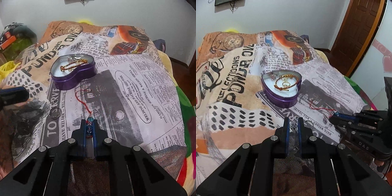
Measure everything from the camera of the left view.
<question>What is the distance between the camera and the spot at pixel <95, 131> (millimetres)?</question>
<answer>93 mm</answer>
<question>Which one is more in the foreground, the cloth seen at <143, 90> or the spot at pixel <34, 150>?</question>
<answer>the spot at pixel <34, 150></answer>
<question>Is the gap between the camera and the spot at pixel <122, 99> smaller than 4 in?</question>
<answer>no</answer>
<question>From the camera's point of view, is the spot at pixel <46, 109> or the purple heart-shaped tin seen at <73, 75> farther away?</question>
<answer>the purple heart-shaped tin seen at <73, 75></answer>
